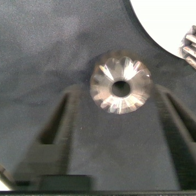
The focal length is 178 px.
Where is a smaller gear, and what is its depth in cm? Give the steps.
Position in the image: (121, 89)
Edge pixels: (90, 85), (150, 85)
Apparent span = 150 - 90 = 60 px
Actual span: about 3.9 cm
Distance = focal length * actual span / apparent span = 178 * 3.9 / 60 = 11.6 cm
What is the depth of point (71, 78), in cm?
14.8
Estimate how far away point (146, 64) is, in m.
0.139
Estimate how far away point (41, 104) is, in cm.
16.3
